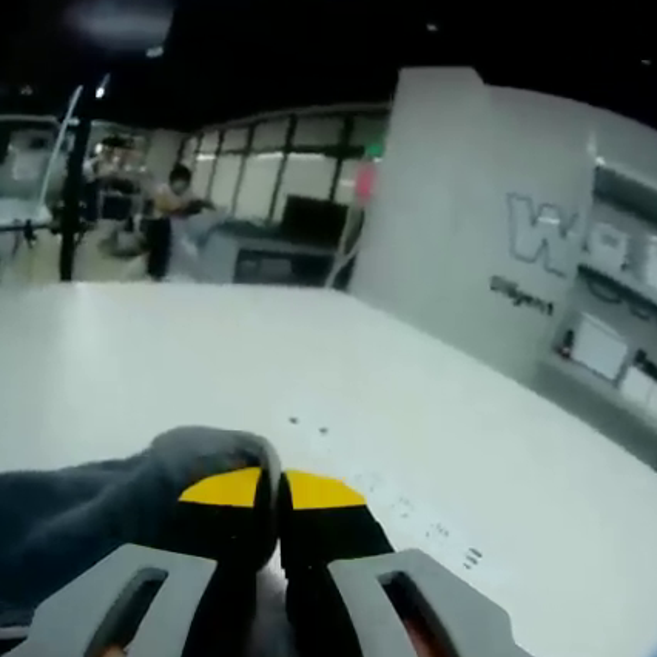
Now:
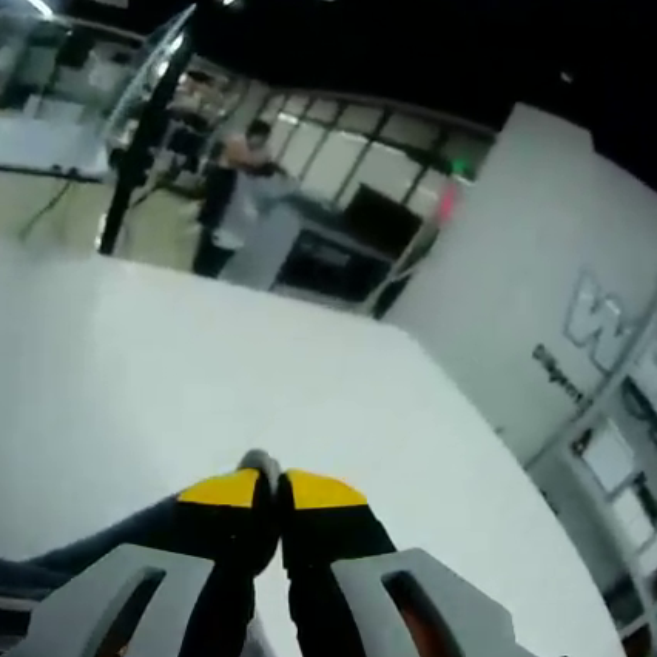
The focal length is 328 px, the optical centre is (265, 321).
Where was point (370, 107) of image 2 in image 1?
[276, 121]
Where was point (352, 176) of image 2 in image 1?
[278, 191]
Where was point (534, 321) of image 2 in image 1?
[480, 255]
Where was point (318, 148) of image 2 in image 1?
[241, 176]
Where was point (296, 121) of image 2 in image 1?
[214, 157]
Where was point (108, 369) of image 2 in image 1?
[75, 333]
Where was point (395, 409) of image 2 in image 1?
[320, 331]
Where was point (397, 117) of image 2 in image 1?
[302, 123]
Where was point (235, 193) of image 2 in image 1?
[173, 239]
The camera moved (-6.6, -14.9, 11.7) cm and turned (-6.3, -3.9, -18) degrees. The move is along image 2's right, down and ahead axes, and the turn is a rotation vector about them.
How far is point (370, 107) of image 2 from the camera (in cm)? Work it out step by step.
Same point in image 1: (276, 121)
Lens distortion: too large to triangulate
Depth by eye ≈ 364.4 cm
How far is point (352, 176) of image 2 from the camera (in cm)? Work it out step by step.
Same point in image 1: (278, 191)
Lens distortion: too large to triangulate
Depth by eye ≈ 387.5 cm
